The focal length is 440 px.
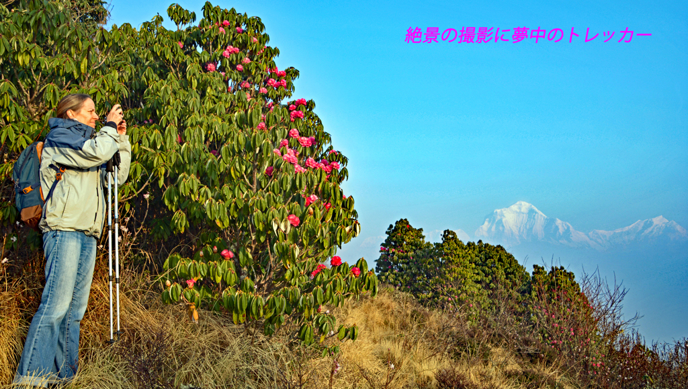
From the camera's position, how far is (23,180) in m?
3.43

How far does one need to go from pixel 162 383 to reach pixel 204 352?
61 centimetres

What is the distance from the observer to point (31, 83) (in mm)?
4629

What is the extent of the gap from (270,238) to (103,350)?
5.56ft

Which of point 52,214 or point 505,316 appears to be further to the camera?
point 505,316

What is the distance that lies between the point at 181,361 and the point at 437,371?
98.4 inches

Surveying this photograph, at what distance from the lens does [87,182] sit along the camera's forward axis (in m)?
3.40

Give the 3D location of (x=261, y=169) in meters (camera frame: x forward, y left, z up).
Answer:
(4.44, 0.83, 0.25)

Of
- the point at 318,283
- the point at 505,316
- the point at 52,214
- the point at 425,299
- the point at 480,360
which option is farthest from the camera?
the point at 425,299

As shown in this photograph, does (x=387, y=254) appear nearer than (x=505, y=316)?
No

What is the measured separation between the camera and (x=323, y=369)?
4.04 meters

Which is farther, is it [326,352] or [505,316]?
[505,316]

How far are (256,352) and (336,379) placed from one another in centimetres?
74

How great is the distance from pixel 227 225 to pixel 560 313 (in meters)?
5.57

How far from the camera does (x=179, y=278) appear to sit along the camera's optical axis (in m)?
4.24

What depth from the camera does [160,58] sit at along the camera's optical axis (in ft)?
18.6

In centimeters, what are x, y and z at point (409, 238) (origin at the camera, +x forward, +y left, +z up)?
(908, -134, -90)

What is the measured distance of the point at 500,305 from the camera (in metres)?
7.90

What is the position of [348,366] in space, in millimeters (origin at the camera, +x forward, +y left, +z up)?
(4316, -43, -1672)

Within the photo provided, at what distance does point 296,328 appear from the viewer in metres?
4.64

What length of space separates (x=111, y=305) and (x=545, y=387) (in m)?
4.60

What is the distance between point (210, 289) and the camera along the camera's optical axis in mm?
4395

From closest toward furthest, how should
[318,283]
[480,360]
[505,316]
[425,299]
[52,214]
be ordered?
[52,214], [318,283], [480,360], [505,316], [425,299]
